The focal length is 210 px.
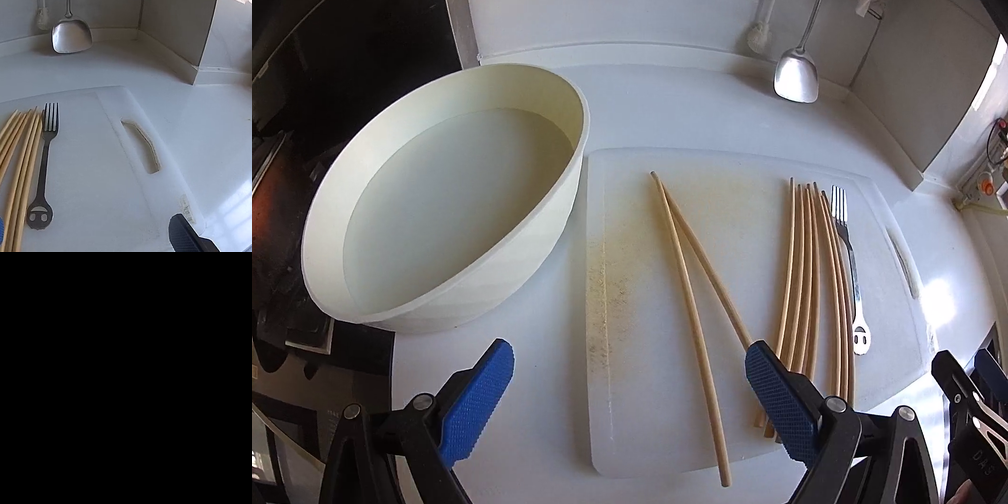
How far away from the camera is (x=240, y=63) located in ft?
1.593

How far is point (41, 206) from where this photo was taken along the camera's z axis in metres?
0.182

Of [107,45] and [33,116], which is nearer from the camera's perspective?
[33,116]

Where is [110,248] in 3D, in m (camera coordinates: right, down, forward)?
(-0.011, 0.111, 0.166)

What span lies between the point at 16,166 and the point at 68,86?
19.3 centimetres

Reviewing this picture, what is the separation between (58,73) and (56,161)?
23.1 cm

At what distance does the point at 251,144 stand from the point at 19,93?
42.8 cm

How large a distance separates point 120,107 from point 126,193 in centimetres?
14.7

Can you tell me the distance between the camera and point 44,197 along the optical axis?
190 mm

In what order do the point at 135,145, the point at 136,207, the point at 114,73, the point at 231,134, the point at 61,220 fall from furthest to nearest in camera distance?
the point at 114,73, the point at 231,134, the point at 135,145, the point at 136,207, the point at 61,220

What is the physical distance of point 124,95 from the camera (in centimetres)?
34.5

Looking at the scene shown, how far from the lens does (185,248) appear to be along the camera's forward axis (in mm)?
84

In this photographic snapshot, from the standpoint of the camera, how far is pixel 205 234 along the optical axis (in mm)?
198

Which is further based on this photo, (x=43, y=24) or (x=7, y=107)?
(x=43, y=24)

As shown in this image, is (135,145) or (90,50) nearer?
(135,145)

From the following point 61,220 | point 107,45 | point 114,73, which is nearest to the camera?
point 61,220

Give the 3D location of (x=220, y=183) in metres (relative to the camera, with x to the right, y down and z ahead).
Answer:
(0.133, 0.071, 0.255)

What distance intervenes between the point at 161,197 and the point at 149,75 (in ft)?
0.960

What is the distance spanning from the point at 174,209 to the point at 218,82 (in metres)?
0.380

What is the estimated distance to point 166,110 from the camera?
13.90 inches

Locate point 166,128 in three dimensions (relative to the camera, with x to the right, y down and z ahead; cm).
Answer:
(6.2, 0.3, 31.5)

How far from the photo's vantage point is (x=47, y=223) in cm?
17.1

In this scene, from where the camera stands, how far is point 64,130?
265mm
